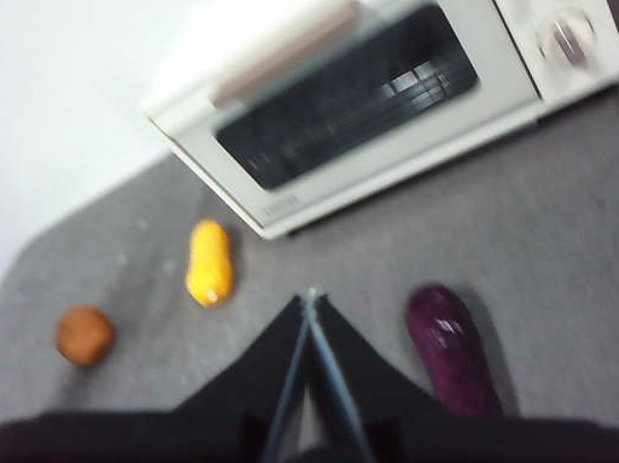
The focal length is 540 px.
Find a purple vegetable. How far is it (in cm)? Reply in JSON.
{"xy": [451, 350], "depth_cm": 33.1}
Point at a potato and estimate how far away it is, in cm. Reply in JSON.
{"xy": [85, 334], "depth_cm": 62.2}
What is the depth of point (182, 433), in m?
0.055
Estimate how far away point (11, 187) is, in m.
1.065
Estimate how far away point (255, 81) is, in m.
0.417
